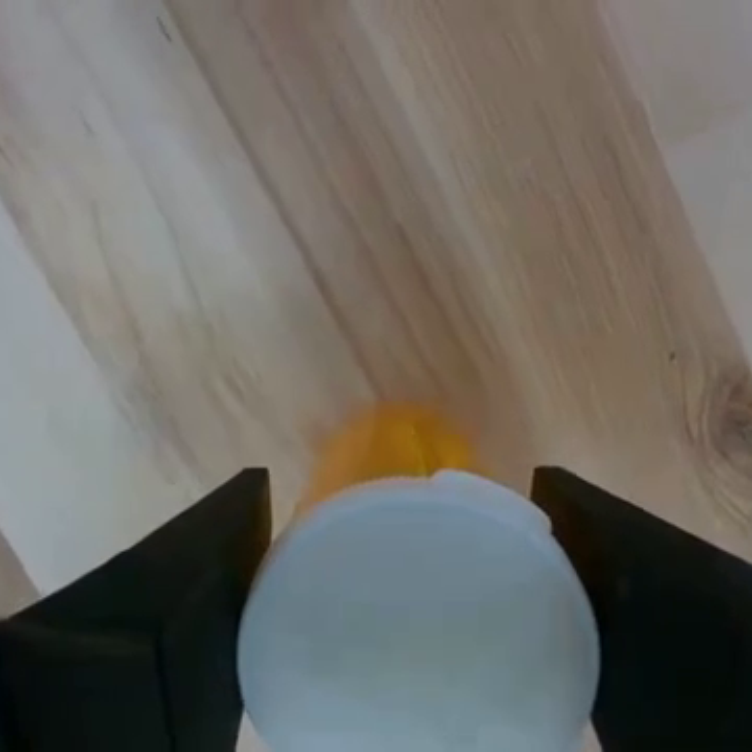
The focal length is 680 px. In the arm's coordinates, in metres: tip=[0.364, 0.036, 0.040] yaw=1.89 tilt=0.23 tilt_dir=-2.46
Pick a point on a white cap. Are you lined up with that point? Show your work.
White cap: pixel (416, 617)
Spot straight below the gripper: (410, 501)
Offset right in the image ≈ 0.001 m
Offset up in the image ≈ -0.006 m
Image right, in the arm's axes = (cos(yaw), sin(yaw)) = (cos(1.89), sin(1.89)) = (-0.314, 0.949)
Image up, in the arm's axes = (-sin(yaw), cos(yaw)) = (-0.949, -0.314)
Move = offset right × image right + offset up × image up = 0.001 × (-0.314, 0.949) + (-0.006) × (-0.949, -0.314) = (0.005, 0.003) m
Target = tip + move = (0.364, 0.036) + (0.005, 0.003) = (0.369, 0.039) m
Length of the move = √(0.005² + 0.003²) = 0.006 m
Lined up (within 0.02 m)? 0.006 < 0.02, so yes
